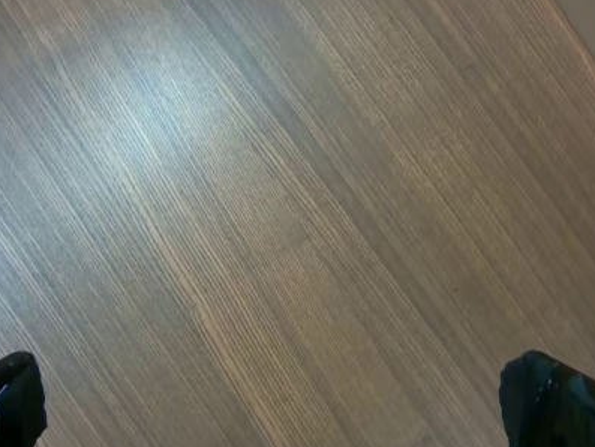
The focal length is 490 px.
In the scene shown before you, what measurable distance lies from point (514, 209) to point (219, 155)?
9.06 inches

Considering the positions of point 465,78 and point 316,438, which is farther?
point 465,78

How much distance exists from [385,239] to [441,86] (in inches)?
5.11

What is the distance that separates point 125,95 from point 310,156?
0.467 ft

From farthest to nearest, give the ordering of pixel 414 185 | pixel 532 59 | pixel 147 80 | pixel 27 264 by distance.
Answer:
1. pixel 532 59
2. pixel 414 185
3. pixel 147 80
4. pixel 27 264

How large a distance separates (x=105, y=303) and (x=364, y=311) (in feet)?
0.60

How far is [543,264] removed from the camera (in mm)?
380

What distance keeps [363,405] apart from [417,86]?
0.795 ft

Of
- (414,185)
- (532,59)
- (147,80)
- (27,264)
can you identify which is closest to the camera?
(27,264)

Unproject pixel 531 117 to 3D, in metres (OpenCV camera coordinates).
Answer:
(0.187, -0.085, 0.391)

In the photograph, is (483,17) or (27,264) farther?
(483,17)

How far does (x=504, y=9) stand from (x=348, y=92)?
154 millimetres

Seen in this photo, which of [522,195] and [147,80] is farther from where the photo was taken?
[522,195]

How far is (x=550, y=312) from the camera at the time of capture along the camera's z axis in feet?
1.24

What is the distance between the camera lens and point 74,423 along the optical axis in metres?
0.32

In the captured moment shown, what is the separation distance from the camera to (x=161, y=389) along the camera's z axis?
0.33 meters

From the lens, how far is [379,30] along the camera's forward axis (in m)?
0.38

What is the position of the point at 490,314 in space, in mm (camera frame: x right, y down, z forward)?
(144, 67, 370)

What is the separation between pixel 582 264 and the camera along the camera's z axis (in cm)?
38.5

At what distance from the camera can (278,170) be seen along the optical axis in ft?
1.17

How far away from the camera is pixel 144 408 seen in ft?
1.07

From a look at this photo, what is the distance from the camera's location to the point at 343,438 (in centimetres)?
34.6

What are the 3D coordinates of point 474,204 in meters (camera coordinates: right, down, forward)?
(0.135, -0.015, 0.376)
